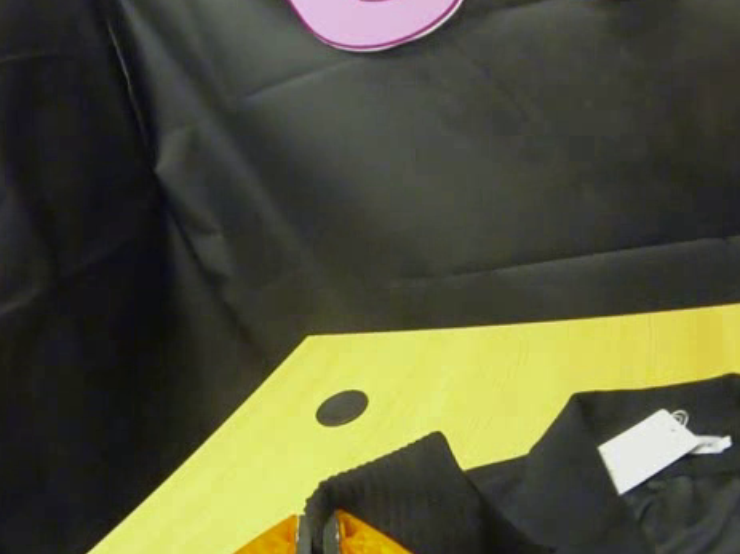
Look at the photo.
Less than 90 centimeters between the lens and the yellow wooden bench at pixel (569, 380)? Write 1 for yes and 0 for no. 1
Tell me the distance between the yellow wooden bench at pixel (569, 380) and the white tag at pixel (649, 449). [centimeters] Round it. A straight line from the yellow wooden bench at pixel (569, 380) to the white tag at pixel (649, 449) would be 12 centimeters long.
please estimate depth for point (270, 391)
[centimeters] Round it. Seen from the camera, point (270, 391) lies at a depth of 54 centimeters.
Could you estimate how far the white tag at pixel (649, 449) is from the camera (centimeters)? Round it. The white tag at pixel (649, 449) appears at a camera distance of 30 centimeters.
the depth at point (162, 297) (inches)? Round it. Point (162, 297) is at a depth of 32 inches.
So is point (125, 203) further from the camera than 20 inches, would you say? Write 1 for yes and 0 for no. 1
